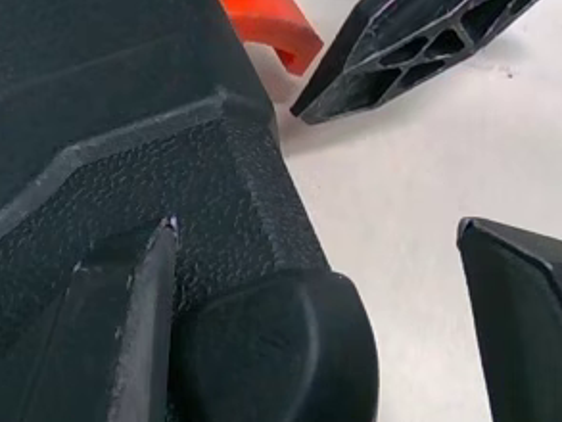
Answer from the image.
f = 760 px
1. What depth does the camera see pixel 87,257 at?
It's roughly 0.095 m from the lens.
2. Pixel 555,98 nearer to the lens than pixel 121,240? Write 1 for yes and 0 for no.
0
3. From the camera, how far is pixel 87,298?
About 0.084 m.
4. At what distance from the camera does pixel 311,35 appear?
I'd estimate 0.176 m.
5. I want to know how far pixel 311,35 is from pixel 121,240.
About 0.093 m.
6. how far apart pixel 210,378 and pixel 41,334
Approximately 0.022 m.
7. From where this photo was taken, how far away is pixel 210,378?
0.091 m, roughly.
